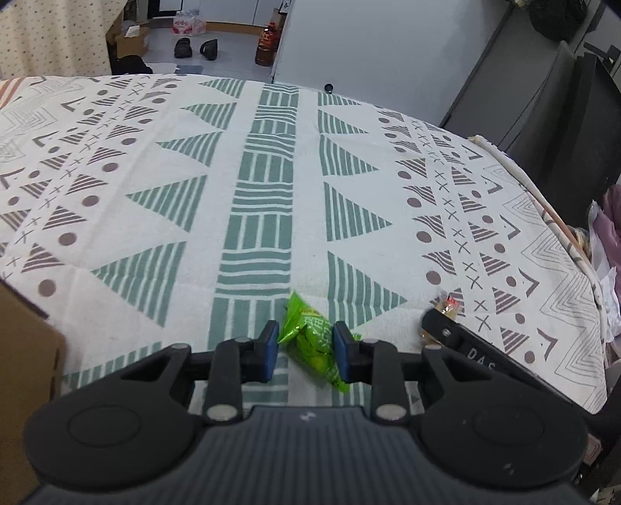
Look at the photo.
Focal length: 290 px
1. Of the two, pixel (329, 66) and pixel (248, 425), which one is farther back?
Pixel (329, 66), by depth.
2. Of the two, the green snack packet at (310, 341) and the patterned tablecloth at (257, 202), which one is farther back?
The patterned tablecloth, by depth.
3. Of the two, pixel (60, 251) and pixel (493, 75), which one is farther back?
Pixel (493, 75), by depth.
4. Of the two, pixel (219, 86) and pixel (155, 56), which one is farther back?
Pixel (155, 56), by depth.
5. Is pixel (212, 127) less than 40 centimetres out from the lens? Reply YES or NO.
YES
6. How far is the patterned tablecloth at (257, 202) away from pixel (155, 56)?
I'd say 190.5 centimetres.
